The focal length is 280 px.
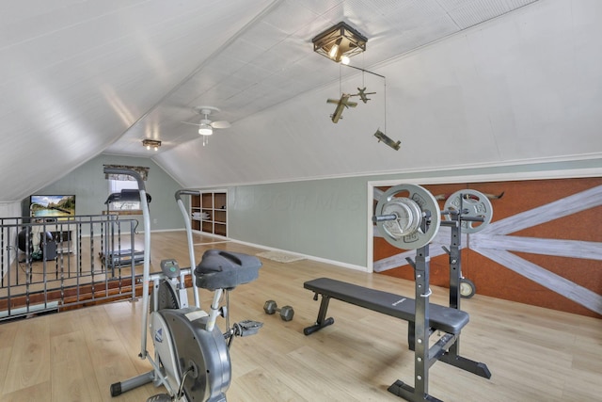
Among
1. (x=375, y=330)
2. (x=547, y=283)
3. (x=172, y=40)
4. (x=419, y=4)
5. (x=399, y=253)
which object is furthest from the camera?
(x=399, y=253)

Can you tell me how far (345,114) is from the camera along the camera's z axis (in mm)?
4164

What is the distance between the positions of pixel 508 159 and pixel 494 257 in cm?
130

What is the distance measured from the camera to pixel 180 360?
5.02 feet

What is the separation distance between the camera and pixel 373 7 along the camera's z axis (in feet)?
7.54

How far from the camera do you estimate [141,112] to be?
4.29 m

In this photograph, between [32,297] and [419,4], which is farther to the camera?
[32,297]

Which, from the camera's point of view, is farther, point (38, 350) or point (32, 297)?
point (32, 297)

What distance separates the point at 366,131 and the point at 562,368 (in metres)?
3.28

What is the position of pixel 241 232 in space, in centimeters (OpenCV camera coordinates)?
(-174, 90, 820)

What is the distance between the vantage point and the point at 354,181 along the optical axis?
5238 millimetres

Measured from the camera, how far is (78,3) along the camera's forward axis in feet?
3.09

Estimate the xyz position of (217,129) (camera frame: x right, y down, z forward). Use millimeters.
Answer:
(-1816, -1560, 6156)

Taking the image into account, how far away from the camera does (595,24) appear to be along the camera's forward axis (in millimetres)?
2191

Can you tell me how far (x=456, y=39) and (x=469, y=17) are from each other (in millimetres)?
281

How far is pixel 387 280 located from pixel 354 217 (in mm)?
1254

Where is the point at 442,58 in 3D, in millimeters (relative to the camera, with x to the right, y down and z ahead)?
(1458, -1463, 2906)

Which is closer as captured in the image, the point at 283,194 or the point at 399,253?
the point at 399,253

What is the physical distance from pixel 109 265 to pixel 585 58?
680 centimetres

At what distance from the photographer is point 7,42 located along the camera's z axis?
38.4 inches

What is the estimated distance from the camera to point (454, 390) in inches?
74.4

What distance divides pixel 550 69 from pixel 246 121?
14.7 ft

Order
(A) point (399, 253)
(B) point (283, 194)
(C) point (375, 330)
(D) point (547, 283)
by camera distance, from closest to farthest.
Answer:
(C) point (375, 330)
(D) point (547, 283)
(A) point (399, 253)
(B) point (283, 194)
